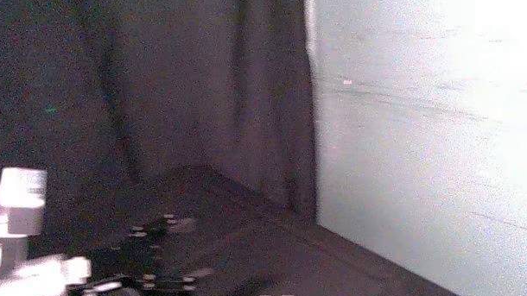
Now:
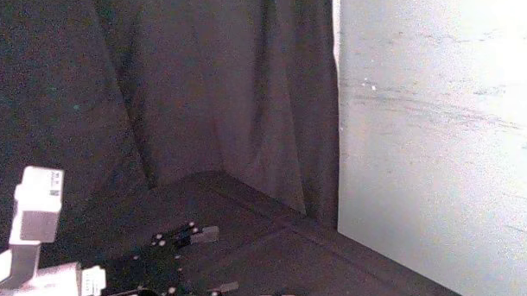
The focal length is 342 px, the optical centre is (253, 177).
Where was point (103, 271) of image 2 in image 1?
[85, 261]
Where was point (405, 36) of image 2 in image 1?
[375, 32]
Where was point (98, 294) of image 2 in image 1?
[81, 282]
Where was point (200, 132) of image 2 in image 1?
[181, 127]
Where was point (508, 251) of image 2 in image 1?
[471, 234]
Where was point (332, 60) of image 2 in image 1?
[306, 56]
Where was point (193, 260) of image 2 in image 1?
[174, 250]
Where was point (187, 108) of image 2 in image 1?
[168, 104]
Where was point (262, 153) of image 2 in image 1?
[242, 146]
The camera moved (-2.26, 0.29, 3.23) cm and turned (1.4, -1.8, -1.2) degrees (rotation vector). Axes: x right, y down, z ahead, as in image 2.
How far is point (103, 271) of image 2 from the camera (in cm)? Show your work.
Match in image 1: (85, 261)
Lens distortion: small
Corrected for the turn = (85, 261) rotated by (-1.4, 1.8, 1.2) degrees = (95, 265)
Disparity in x = 95 - 103 = -8 px, too small to triangulate
Depth by eye ~ 35.1 cm
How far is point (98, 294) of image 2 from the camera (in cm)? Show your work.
Match in image 1: (81, 282)
Lens distortion: small
Corrected for the turn = (81, 282) rotated by (-1.4, 1.8, 1.2) degrees = (91, 286)
Disparity in y = 286 - 294 = -8 px, too small to triangulate
Depth by eye ~ 32.7 cm
